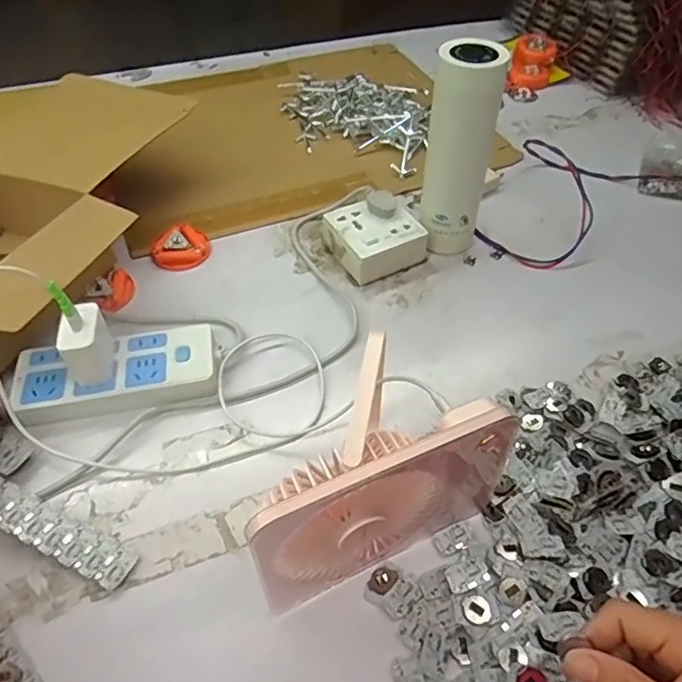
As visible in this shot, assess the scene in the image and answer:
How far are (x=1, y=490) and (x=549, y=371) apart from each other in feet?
1.555

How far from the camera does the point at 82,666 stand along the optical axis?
37.3 centimetres

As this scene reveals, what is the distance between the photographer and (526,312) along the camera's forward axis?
0.579 meters

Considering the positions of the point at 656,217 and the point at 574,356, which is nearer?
the point at 574,356

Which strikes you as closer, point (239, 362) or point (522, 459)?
point (522, 459)

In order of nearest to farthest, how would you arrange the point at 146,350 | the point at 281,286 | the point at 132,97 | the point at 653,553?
the point at 653,553, the point at 146,350, the point at 281,286, the point at 132,97

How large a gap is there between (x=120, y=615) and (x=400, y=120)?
67.1cm

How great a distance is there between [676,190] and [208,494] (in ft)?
2.190

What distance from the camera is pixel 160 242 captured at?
0.634 meters

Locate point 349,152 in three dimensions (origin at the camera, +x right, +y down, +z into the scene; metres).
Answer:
(0.012, -0.266, 0.777)

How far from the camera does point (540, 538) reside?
40.5 cm

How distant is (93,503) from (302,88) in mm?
690

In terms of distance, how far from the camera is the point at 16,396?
0.479 metres

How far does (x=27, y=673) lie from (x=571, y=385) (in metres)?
0.468

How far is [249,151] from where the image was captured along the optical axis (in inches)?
30.70

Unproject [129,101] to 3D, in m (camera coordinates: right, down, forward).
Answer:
(-0.254, -0.289, 0.668)

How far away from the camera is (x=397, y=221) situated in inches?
23.94

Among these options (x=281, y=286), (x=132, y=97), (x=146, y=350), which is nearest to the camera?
(x=146, y=350)

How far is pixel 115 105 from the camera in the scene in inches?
26.16

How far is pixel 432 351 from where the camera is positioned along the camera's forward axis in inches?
21.44

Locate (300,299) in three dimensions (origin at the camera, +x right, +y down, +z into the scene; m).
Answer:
(-0.042, -0.045, 0.590)

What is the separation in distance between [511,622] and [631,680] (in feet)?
0.297

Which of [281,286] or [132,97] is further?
[132,97]
